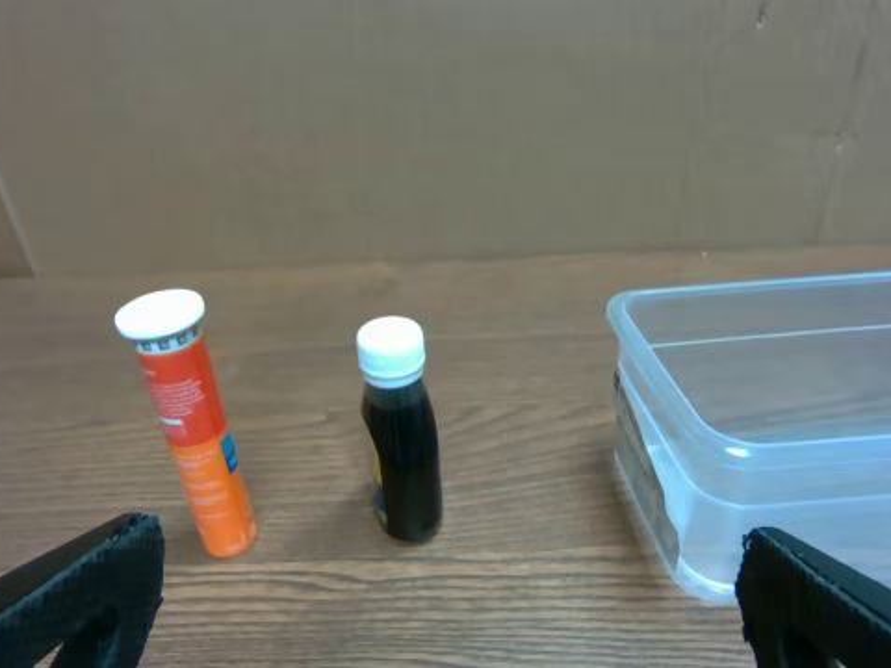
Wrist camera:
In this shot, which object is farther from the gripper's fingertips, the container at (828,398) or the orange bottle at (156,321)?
container
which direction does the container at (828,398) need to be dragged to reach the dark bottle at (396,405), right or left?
left
